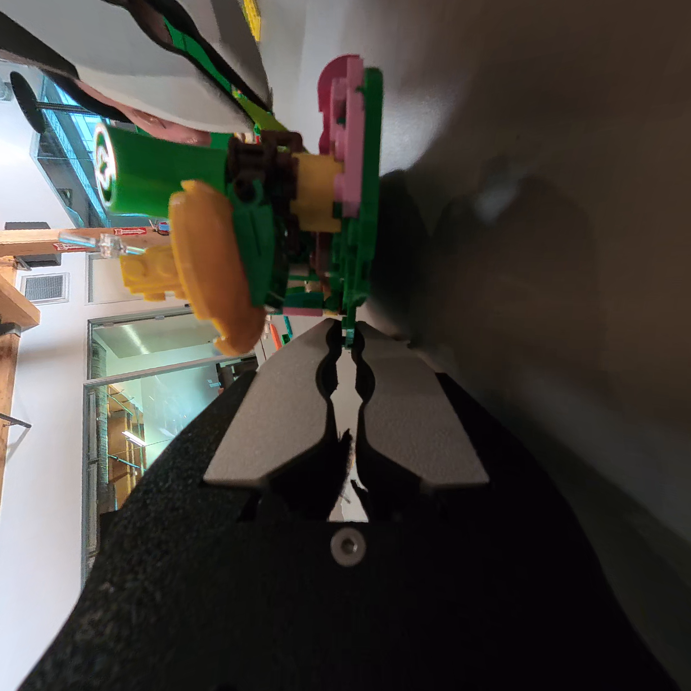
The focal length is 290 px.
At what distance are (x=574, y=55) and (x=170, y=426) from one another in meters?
4.394

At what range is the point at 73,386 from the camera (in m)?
3.532

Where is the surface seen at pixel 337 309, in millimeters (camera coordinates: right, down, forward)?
(-3, -14, 116)

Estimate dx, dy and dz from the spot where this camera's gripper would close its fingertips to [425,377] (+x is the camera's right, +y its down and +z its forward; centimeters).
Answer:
(2.5, 2.0, -5.1)

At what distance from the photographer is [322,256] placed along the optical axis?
93 mm

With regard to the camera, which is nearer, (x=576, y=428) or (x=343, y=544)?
(x=343, y=544)

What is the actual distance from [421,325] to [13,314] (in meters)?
5.256

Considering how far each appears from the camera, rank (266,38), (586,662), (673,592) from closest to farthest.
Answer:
1. (586,662)
2. (673,592)
3. (266,38)

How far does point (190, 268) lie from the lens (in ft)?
0.220

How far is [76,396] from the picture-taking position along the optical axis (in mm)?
3487

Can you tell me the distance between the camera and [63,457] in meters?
3.170

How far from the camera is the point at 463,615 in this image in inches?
1.66

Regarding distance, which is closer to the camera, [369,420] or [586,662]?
[586,662]

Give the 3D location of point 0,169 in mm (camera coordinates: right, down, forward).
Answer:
(-4085, -2084, 3430)

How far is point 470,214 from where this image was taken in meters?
0.088

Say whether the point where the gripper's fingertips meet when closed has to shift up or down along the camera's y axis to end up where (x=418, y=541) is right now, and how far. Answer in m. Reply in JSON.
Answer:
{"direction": "down", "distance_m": 0.043}

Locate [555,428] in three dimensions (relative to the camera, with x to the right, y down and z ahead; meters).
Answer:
(0.055, 0.022, 0.076)

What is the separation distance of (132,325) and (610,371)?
5.309m

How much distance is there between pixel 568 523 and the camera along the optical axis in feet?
0.186

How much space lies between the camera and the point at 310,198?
0.235 ft

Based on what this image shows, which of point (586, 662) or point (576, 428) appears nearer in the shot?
point (586, 662)

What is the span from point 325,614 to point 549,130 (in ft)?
0.336

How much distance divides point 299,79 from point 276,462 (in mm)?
229

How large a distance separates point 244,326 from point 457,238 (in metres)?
0.072

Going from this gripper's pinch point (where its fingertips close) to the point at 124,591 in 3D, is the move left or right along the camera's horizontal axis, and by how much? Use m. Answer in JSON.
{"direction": "left", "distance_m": 0.036}

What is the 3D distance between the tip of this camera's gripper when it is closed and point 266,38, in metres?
0.256

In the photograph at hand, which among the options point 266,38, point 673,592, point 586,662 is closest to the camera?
point 586,662
